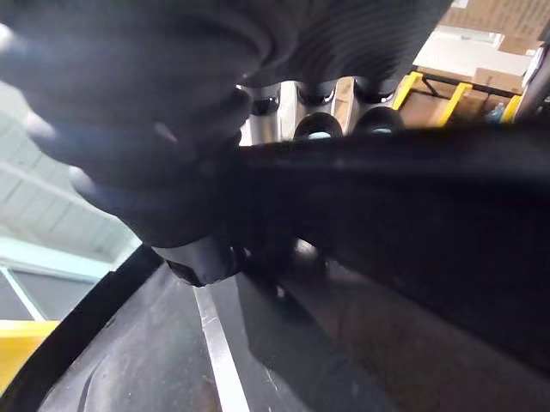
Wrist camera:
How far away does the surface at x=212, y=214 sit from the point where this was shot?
0.062 m
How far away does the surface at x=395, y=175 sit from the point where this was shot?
0.052 m
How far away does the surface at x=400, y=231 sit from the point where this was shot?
0.071 m
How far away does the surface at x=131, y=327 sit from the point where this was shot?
0.147 m
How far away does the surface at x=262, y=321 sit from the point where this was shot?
0.077 m
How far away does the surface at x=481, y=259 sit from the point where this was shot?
0.059 m
